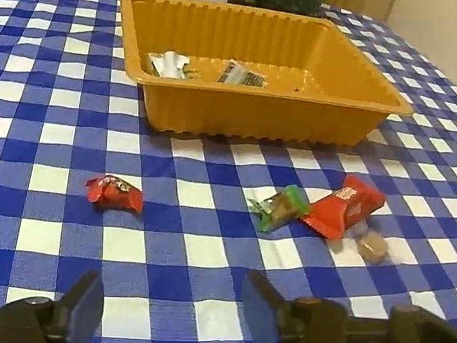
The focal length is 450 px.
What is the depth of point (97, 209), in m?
0.31
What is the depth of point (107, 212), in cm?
31.3
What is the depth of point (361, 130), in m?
0.42
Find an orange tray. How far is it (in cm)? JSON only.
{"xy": [332, 29], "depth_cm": 52.8}
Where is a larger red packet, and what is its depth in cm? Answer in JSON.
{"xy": [345, 204], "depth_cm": 32.3}
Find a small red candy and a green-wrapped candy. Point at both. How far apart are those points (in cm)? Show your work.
Small red candy: at (114, 191), depth ≈ 30.9 cm
Green-wrapped candy: at (278, 207), depth ≈ 33.5 cm
Gap in the image plane ≈ 12.1 cm
Depth gap = 33.5 - 30.9 = 2.6 cm
Distance = √(gap in the image plane² + depth gap²) = √(12.1² + 2.6²) = 12.4 cm
